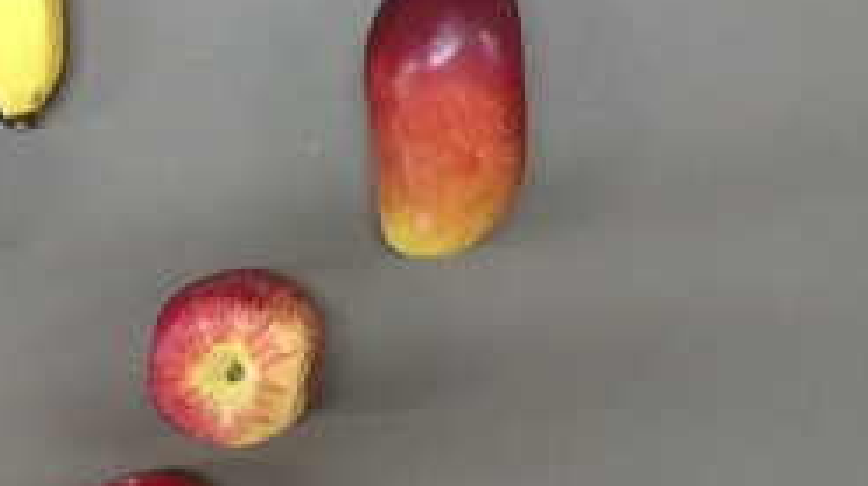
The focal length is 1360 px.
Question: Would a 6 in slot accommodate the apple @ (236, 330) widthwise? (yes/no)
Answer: Yes.

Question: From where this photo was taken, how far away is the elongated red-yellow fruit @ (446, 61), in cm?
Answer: About 50.4 cm.

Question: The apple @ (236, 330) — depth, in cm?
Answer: About 53.0 cm.

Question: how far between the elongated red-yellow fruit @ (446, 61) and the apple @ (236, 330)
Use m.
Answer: About 0.133 m.

